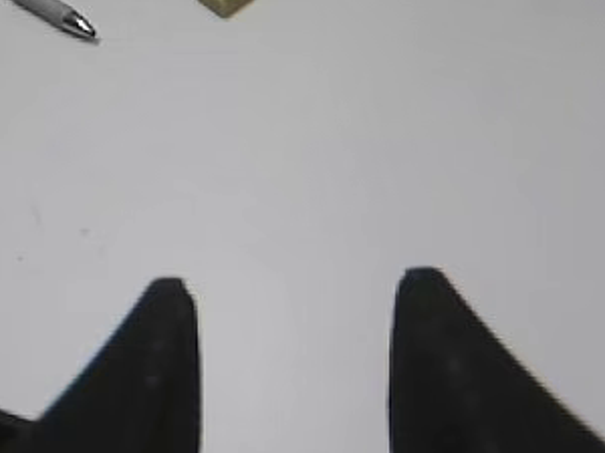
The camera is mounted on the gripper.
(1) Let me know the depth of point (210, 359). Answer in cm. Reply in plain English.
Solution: The estimated depth of point (210, 359) from the camera is 36.8 cm.
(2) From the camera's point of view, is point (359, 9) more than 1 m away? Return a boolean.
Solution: False
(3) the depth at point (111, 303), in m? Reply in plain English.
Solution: From the lens, point (111, 303) is about 0.383 m away.
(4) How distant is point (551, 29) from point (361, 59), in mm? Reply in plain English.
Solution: As the crow flies, point (361, 59) to point (551, 29) is 90 mm.
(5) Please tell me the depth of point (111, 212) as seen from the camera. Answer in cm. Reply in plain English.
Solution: The distance between the lens and point (111, 212) is 40.6 cm.
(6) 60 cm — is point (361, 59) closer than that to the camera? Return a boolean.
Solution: True
